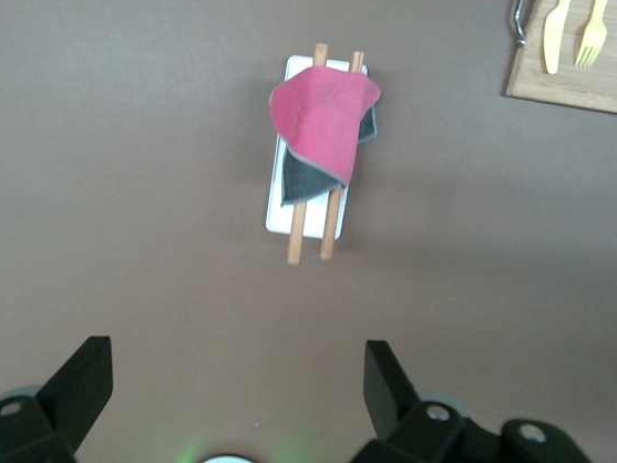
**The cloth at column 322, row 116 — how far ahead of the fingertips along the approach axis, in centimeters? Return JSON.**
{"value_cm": 30.3}

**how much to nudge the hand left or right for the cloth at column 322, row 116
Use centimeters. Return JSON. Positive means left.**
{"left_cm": -7.0}

